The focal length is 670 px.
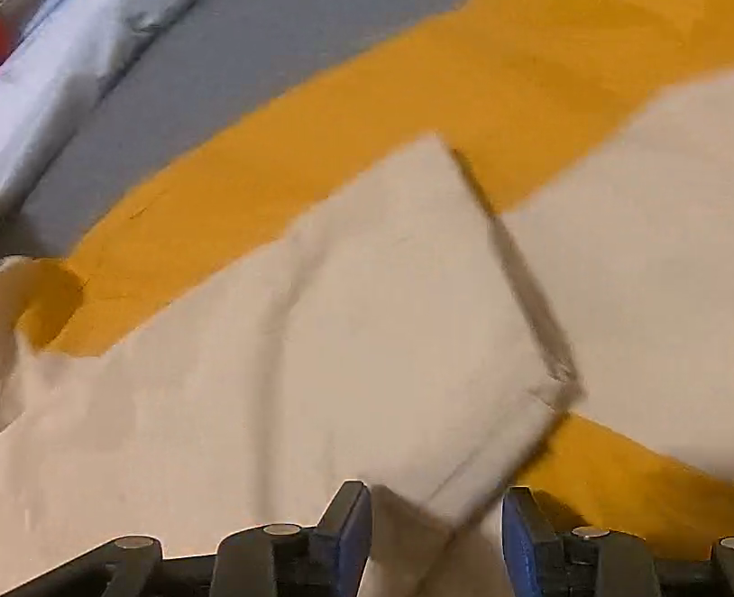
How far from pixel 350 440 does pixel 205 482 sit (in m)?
0.053

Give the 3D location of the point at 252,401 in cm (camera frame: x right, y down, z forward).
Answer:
(-3.6, 3.2, 20.9)

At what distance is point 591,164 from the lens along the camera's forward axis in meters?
0.201

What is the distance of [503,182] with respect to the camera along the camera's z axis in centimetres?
22.2

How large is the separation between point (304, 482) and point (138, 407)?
3.32 inches

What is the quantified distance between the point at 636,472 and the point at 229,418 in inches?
4.92

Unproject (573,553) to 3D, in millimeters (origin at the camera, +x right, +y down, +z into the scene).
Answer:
(32, 39, 96)

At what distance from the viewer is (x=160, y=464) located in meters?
0.219

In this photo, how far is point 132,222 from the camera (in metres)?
0.327

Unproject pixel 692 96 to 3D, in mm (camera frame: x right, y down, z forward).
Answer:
(102, -67, 191)

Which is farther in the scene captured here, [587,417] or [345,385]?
[345,385]

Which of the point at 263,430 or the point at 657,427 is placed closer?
the point at 657,427

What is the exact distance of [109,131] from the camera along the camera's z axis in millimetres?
427

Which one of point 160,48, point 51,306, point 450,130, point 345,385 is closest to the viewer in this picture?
point 345,385

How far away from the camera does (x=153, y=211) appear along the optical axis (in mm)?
322

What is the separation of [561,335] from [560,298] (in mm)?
12

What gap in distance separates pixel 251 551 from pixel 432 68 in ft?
0.740

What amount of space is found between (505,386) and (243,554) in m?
0.098

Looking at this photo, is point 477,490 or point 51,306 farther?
point 51,306

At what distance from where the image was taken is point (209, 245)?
0.289 metres

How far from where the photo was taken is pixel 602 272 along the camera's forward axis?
0.182m

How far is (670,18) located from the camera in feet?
0.682

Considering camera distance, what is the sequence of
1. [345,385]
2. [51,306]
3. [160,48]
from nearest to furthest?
[345,385]
[51,306]
[160,48]
